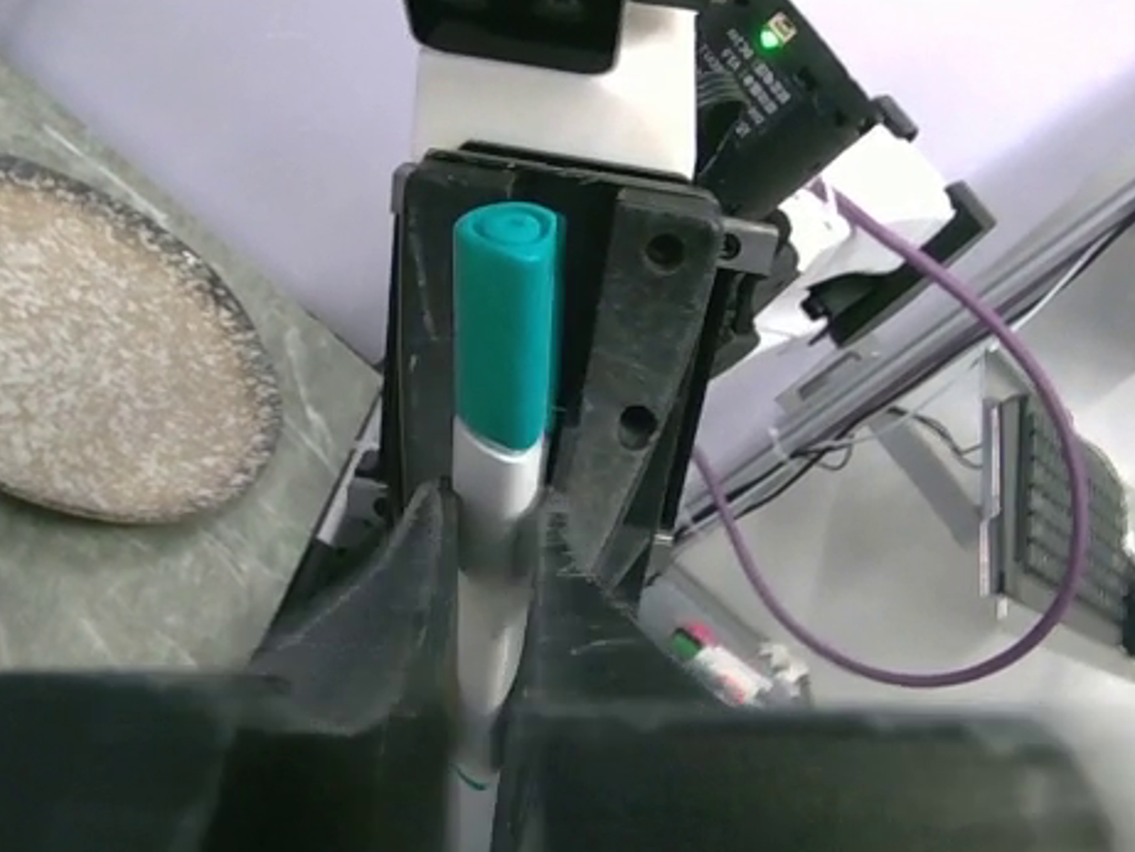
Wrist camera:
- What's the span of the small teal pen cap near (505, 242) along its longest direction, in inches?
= 1.3
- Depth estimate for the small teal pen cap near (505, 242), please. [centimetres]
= 11.1
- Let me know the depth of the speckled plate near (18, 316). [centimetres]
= 53.9
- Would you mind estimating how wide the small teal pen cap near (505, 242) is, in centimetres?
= 1.2
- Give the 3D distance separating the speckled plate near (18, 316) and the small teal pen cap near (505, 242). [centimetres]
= 51.8
